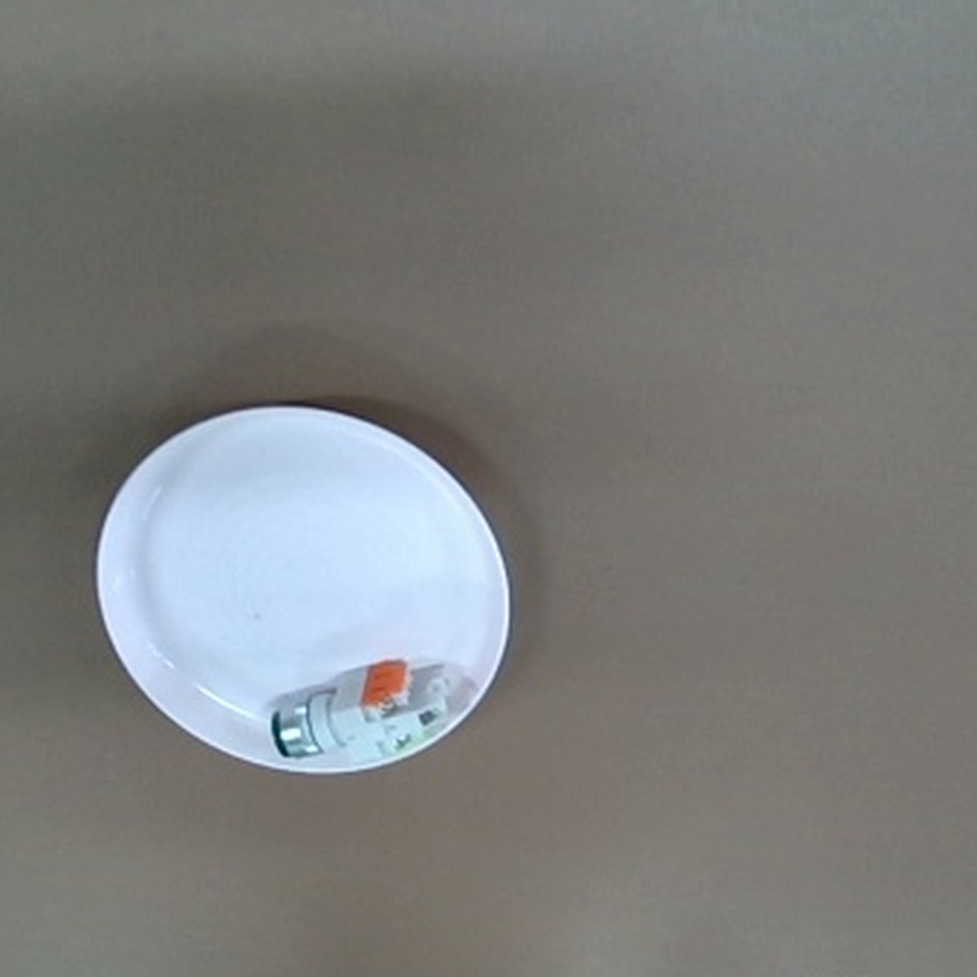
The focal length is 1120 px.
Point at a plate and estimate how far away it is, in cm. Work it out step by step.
Location: (290, 550)
Opposite edges: (99, 591), (507, 591)
Span in the image = 507 - 99 = 408 px
Actual span ≈ 18.4 cm
Depth = focal length · actual span / span in the image = 1120 · 18.4 / 408 = 50.5 cm
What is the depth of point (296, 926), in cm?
61.5
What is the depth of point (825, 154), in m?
0.429
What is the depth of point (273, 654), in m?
0.531
